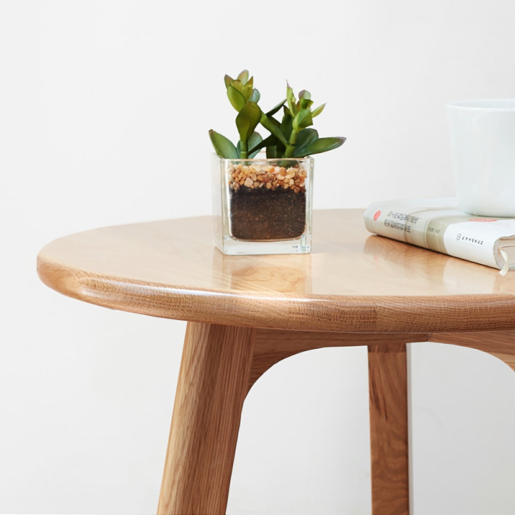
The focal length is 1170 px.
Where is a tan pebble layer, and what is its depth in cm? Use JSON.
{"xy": [268, 178], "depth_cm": 94.6}
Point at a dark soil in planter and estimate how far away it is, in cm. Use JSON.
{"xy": [267, 214], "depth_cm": 95.0}
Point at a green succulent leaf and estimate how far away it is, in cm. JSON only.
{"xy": [323, 145], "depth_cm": 95.3}
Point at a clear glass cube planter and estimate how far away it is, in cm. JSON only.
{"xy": [262, 205], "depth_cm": 94.9}
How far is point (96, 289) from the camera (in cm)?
83.3
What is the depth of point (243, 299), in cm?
78.9
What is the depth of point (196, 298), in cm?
79.5
